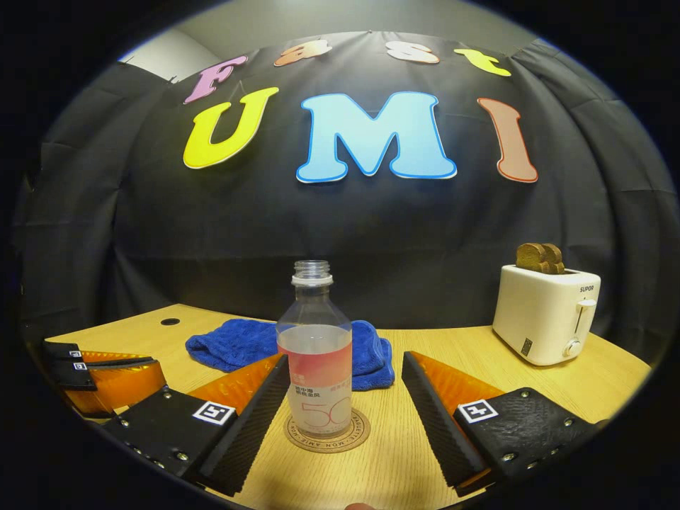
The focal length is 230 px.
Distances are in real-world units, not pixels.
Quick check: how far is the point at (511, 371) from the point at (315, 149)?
0.621 m
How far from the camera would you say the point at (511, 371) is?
0.222 m
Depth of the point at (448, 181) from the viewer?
0.420 m
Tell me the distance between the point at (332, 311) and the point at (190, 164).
0.713 m
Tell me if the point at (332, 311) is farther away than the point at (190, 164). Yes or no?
no
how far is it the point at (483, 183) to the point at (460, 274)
0.236 m
